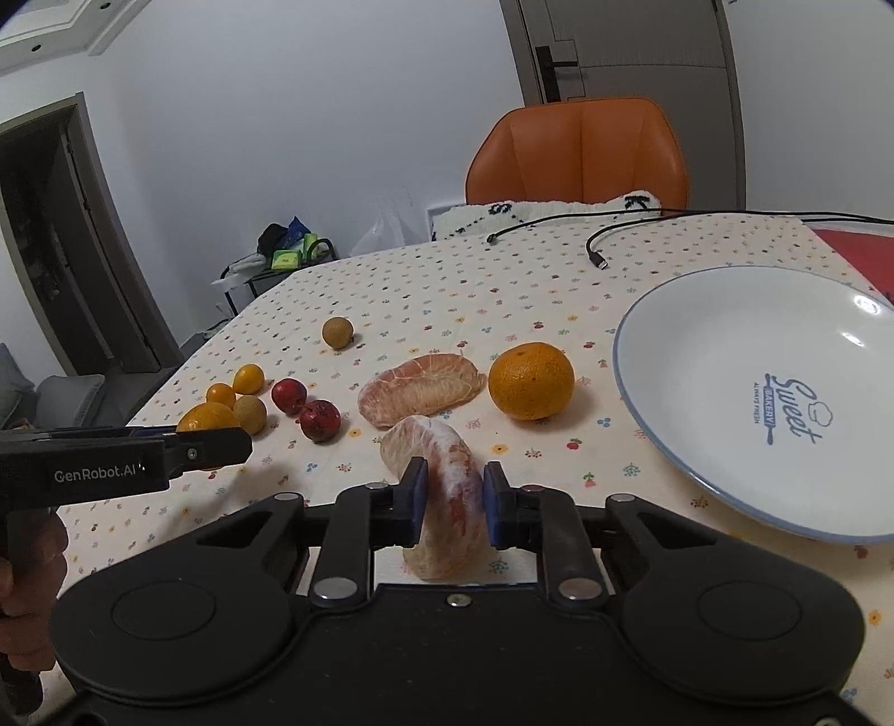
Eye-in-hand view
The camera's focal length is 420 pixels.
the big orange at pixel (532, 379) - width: 4.3 cm.
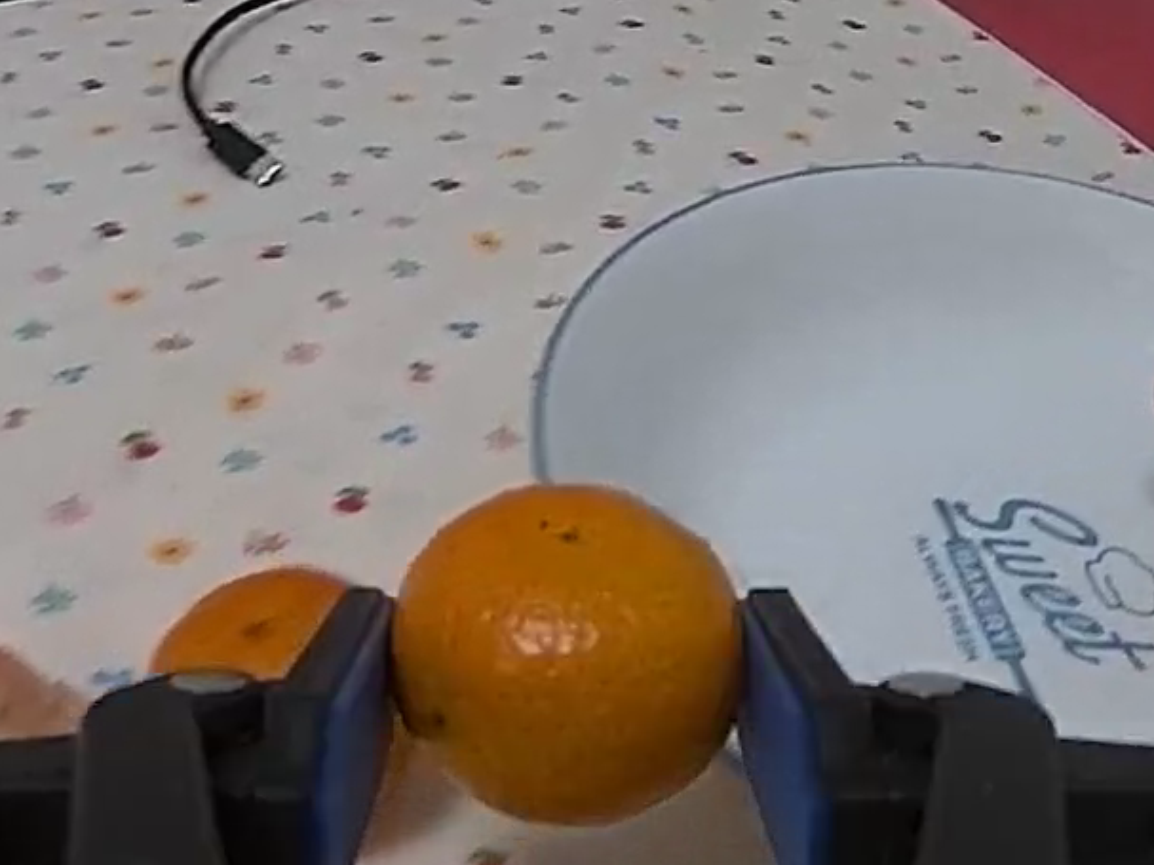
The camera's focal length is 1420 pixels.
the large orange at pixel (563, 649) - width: 3.4 cm.
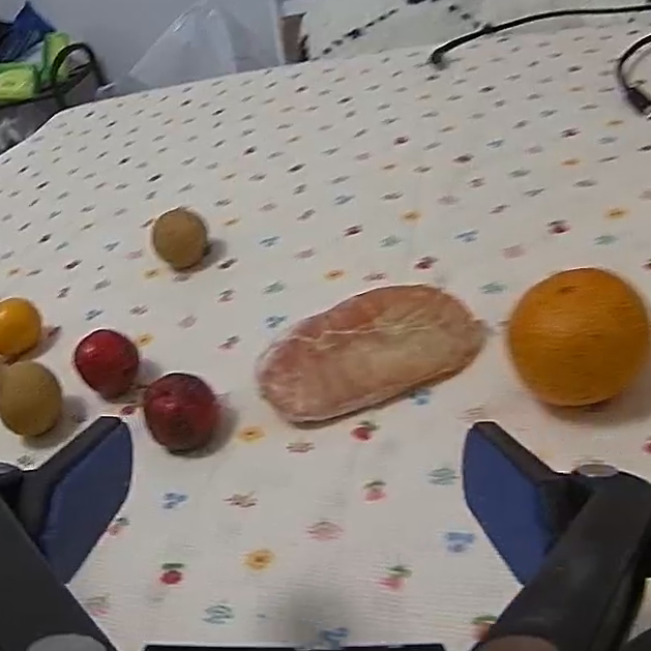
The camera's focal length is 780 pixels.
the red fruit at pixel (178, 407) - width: 2.4 cm.
